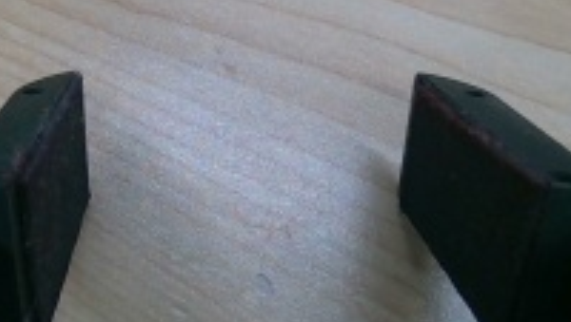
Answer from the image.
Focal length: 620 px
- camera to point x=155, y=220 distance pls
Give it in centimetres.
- about 10.7 cm
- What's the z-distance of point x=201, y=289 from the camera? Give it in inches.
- about 4.1 in
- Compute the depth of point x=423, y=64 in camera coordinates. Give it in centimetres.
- about 12.8 cm
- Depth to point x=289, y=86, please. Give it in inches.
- about 4.8 in
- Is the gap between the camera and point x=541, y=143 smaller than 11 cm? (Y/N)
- Y
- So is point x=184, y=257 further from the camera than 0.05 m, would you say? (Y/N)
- Y
